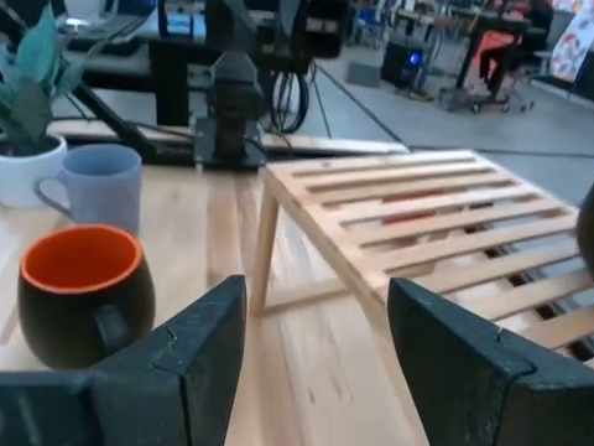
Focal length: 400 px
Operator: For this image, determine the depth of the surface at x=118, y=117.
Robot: 690 mm
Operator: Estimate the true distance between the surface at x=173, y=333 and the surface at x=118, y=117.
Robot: 714 mm
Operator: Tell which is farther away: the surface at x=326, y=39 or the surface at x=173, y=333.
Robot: The surface at x=326, y=39
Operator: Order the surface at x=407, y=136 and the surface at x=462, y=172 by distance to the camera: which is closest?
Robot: The surface at x=462, y=172
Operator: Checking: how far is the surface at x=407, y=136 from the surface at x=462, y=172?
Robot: 3584 mm
